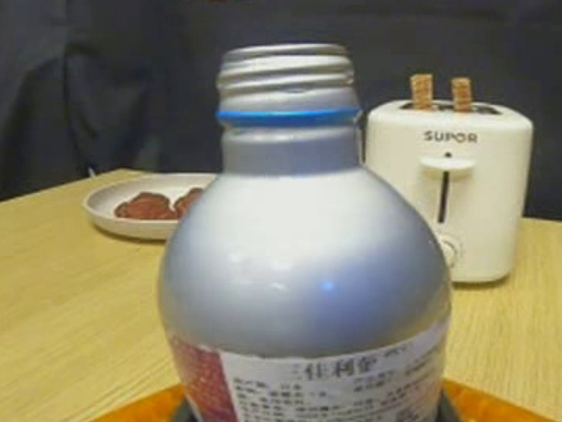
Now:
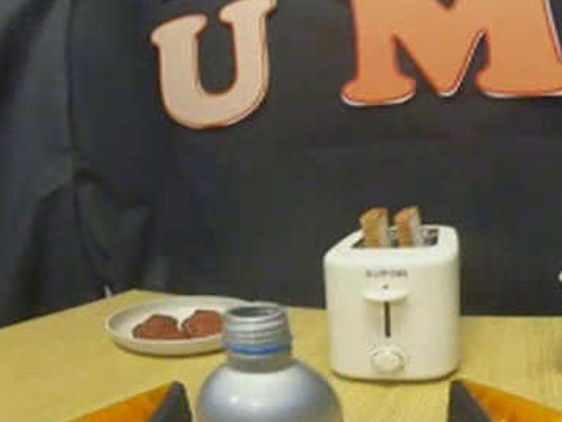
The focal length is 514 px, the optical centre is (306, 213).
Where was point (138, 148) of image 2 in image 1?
[140, 19]
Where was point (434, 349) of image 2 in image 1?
[493, 242]
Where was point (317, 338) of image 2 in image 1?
hidden
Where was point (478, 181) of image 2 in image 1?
[524, 69]
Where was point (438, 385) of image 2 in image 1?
[490, 292]
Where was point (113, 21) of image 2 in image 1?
out of view
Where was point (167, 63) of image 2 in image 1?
out of view
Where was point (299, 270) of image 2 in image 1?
hidden
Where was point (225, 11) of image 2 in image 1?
out of view
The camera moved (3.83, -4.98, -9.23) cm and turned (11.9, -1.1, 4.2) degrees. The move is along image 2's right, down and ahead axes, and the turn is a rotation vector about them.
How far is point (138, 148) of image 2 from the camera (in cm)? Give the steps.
Match in image 1: (140, 19)
Lens distortion: too large to triangulate
Depth by eye ≈ 110.0 cm
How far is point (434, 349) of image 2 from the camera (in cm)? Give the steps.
Match in image 1: (493, 242)
Lens distortion: too large to triangulate
Depth by eye ≈ 48.2 cm
